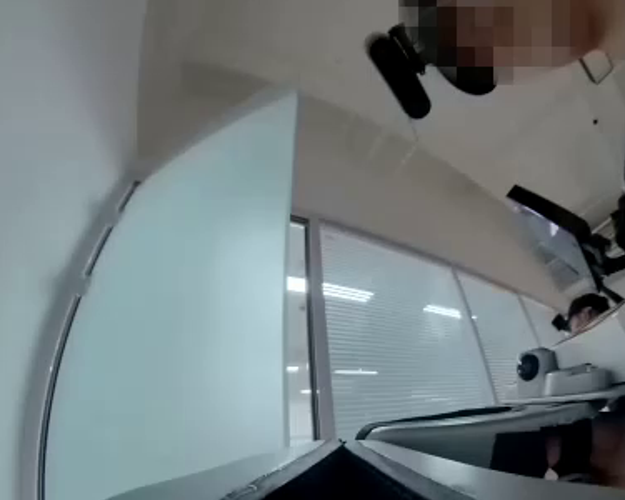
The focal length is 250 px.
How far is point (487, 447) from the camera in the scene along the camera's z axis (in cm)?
6.4

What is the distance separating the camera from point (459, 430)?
2.82 inches

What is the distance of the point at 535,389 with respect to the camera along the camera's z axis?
10.2 centimetres

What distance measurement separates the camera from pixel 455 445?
69 mm
